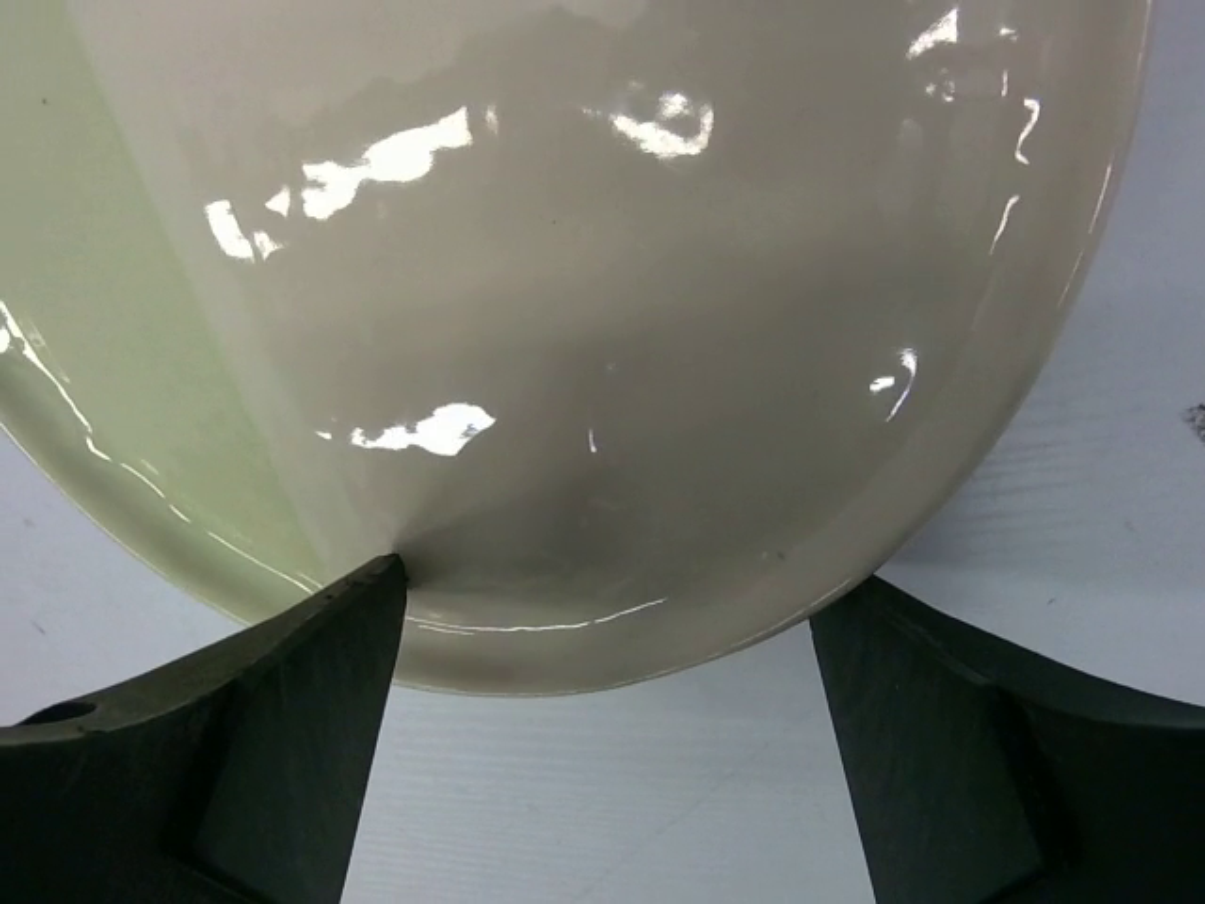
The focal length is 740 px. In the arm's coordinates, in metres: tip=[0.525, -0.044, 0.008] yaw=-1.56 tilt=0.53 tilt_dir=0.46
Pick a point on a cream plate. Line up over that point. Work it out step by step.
Cream plate: pixel (603, 283)
Spot straight below the gripper: (603, 570)
Error right in the image ≈ 0.000 m
Error up in the image ≈ 0.057 m
Image right, in the arm's axes = (cos(yaw), sin(yaw)) = (cos(-1.56), sin(-1.56)) = (0.011, -1.000)
Image up, in the arm's axes = (-sin(yaw), cos(yaw)) = (1.000, 0.011)
Move = error right × image right + error up × image up = 0.000 × (0.011, -1.000) + 0.057 × (1.000, 0.011) = (0.057, 0.001) m
New position = tip + move = (0.525, -0.044) + (0.057, 0.001) = (0.582, -0.043) m
Length of the move = √(0.057² + 0.001²) = 0.057 m
Lined up before moving (within 0.02 m)? 0.057 ≥ 0.02, so no
